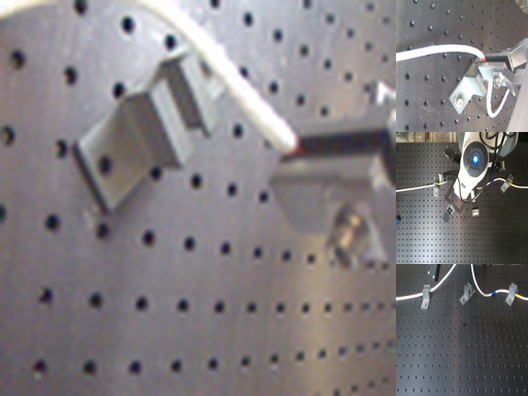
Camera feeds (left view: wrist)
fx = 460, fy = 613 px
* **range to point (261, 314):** 26.9cm
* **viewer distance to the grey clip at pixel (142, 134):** 21.0cm
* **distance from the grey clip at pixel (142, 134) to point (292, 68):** 11.2cm
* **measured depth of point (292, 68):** 27.5cm
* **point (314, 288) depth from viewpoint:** 29.8cm
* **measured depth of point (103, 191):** 20.2cm
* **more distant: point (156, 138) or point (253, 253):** point (253, 253)
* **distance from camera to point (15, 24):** 17.7cm
